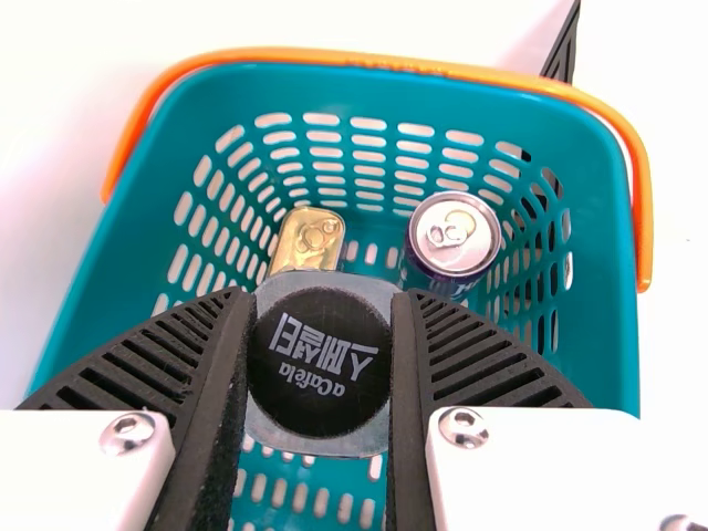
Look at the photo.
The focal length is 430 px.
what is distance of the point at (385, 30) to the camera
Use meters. Relative to the camera, the point at (385, 30) sits at a depth of 0.386 m.
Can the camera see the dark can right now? yes
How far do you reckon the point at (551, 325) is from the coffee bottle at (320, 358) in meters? Straight-line distance, the point at (551, 325) to the coffee bottle at (320, 358): 0.190 m.
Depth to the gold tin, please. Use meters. Seen from the camera, the gold tin lies at a depth of 0.375 m.
